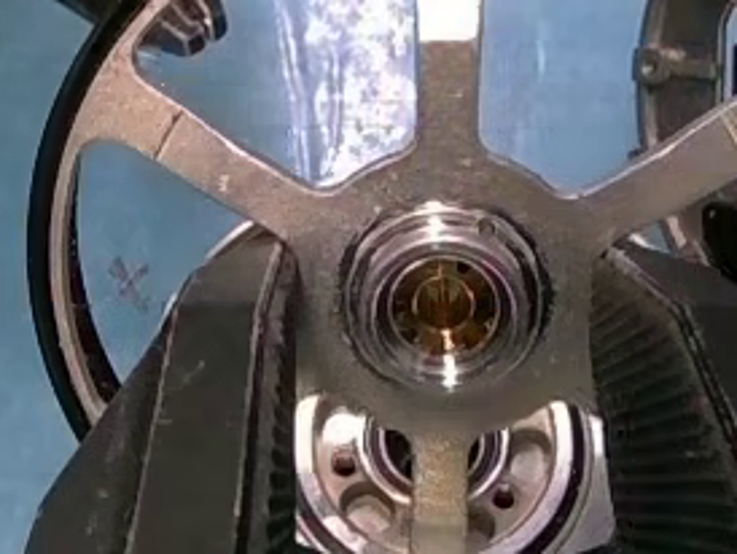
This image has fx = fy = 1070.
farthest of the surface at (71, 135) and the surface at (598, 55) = The surface at (598, 55)
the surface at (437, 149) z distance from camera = 95 millimetres
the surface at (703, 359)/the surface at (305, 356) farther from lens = The surface at (305, 356)
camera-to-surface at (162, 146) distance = 94 millimetres
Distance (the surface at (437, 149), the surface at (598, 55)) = 153 millimetres
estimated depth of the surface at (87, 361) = 102 millimetres
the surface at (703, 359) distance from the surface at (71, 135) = 56 millimetres
